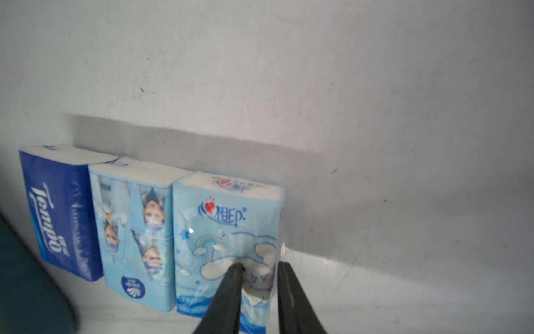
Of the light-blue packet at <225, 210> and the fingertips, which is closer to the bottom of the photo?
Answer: The fingertips are closer to the bottom edge than the light-blue packet at <225, 210>.
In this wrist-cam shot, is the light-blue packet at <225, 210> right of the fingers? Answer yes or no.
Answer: No
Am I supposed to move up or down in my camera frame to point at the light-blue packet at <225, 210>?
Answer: Pointing the TCP at the light-blue packet at <225, 210> means moving it in the image up.
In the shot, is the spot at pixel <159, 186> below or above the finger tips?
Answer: In the shot, the spot at pixel <159, 186> is above the finger tips.
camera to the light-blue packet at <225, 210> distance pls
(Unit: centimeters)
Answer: The picture puts the light-blue packet at <225, 210> at a depth of 8.3 centimeters.
